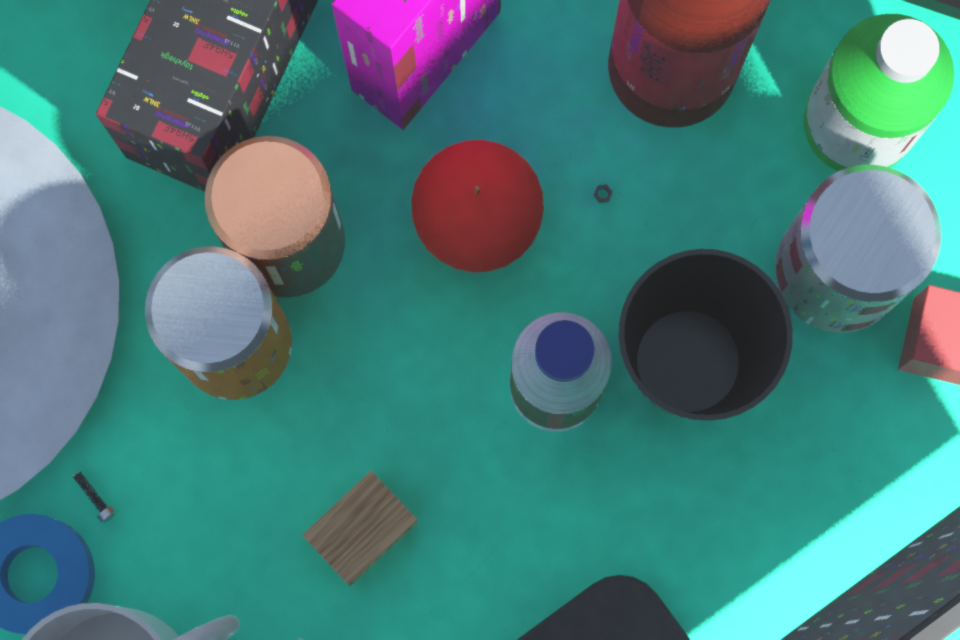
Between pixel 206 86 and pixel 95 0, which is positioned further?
pixel 95 0

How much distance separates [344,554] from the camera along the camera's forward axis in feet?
3.825

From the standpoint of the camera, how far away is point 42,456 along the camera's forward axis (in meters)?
1.179

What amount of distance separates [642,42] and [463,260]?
0.526 ft

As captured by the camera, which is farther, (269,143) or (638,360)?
(638,360)

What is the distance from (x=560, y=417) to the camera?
3.710 feet

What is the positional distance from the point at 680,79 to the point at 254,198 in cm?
23.7

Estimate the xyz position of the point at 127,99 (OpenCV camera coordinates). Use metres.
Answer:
(-0.189, -0.118, 1.129)

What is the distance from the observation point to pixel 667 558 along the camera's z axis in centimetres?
118.7

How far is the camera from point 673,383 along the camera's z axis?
119.9cm

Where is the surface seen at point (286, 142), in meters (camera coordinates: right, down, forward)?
(-0.101, -0.093, 1.103)

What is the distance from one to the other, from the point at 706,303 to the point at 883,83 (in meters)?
0.166

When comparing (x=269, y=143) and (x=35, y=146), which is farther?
(x=35, y=146)

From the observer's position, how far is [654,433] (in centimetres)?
119.8

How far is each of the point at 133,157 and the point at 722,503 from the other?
391 mm

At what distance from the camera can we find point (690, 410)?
1196 millimetres

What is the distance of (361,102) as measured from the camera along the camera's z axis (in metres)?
1.231
